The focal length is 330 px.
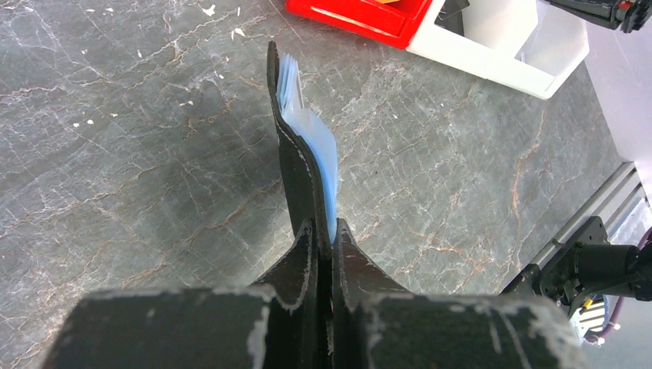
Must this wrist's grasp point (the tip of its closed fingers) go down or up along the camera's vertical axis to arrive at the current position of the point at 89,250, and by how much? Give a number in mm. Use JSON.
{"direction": "down", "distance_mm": 19}

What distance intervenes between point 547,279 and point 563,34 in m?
0.30

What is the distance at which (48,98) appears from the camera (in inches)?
7.57

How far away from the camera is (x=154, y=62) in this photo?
0.734 feet

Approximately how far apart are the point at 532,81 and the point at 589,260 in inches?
9.24

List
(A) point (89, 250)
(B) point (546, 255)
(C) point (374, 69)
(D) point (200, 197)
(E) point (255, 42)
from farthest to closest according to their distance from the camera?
(B) point (546, 255) > (C) point (374, 69) > (E) point (255, 42) > (D) point (200, 197) > (A) point (89, 250)

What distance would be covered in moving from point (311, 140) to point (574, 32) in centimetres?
43.3

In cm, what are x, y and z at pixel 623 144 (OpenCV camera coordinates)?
(52.5, -7.4, 59.1)

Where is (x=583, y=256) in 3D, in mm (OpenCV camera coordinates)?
(322, 90, 419)

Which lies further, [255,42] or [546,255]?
[546,255]

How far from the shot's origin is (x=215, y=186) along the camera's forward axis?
9.15 inches

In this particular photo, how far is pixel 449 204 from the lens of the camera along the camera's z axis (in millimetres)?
346

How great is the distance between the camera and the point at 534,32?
43.6 cm

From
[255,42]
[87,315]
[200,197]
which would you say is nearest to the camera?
[87,315]

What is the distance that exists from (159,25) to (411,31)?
20.4cm

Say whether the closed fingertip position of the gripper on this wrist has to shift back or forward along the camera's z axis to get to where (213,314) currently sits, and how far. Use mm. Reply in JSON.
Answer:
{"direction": "back", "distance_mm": 117}

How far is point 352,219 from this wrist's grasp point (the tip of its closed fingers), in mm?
137

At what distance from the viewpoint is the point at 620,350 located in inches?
18.71

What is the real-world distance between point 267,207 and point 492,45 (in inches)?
11.67

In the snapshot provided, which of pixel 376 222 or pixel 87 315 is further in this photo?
pixel 376 222

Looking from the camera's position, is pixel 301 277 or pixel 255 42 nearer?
pixel 301 277

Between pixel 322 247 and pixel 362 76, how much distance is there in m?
0.24

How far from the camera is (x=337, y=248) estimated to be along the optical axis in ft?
0.34

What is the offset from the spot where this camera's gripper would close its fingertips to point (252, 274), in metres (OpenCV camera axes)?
(-0.054, 0.045, 0.087)

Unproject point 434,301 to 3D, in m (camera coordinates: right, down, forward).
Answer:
(0.010, 0.012, 0.033)

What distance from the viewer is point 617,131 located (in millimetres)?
589

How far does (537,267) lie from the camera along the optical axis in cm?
40.6
